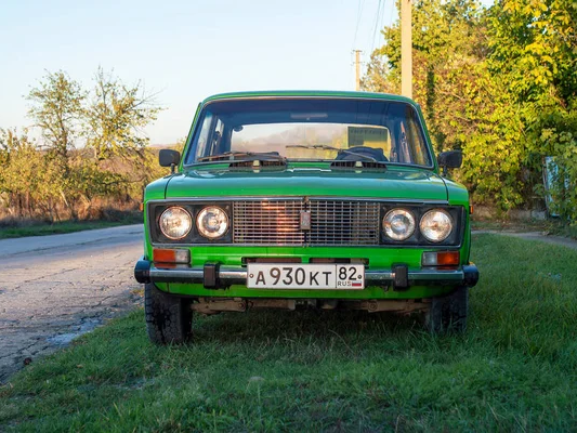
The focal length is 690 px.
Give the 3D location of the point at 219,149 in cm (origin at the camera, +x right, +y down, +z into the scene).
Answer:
(-53, -51, 532)

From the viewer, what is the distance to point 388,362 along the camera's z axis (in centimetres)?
359

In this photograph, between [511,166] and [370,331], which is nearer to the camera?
[370,331]

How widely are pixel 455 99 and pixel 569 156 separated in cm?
676

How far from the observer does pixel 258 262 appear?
393 cm

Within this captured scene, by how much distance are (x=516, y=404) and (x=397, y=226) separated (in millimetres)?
1307

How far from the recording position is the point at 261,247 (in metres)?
3.94

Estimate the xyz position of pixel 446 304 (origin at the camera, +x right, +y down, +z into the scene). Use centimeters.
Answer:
(96, 54, 421)

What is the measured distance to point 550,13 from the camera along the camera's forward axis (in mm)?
11521

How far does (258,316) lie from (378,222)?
1807 millimetres

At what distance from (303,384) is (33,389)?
144 cm

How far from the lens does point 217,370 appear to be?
368cm

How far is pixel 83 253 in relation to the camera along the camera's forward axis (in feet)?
40.5

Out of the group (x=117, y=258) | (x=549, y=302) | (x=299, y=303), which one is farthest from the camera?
(x=117, y=258)

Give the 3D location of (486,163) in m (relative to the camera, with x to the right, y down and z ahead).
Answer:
(4.52, -1.20, 15.77)

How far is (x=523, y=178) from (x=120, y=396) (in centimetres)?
1459

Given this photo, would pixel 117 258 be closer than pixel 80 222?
Yes

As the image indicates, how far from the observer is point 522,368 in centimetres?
340

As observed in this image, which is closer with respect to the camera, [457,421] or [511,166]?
[457,421]

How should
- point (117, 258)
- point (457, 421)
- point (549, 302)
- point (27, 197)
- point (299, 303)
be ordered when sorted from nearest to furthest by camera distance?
point (457, 421)
point (299, 303)
point (549, 302)
point (117, 258)
point (27, 197)

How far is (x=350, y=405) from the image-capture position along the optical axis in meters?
2.95

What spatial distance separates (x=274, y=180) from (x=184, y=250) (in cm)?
66

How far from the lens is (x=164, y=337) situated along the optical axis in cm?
433
